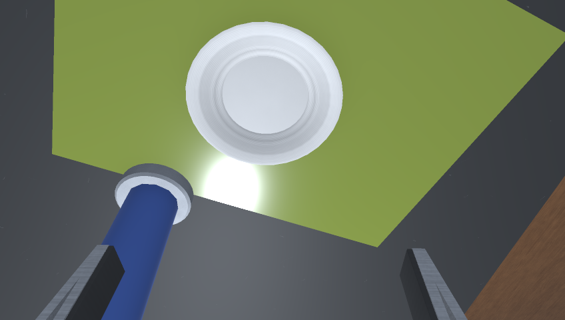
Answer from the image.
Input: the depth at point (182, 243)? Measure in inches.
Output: 19.0 in
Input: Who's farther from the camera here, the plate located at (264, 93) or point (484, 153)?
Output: point (484, 153)
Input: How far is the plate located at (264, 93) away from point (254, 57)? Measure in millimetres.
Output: 39 mm
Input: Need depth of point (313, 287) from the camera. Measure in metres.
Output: 0.550 m
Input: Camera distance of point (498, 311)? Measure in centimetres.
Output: 224.4 cm
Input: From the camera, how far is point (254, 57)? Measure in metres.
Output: 0.316 m
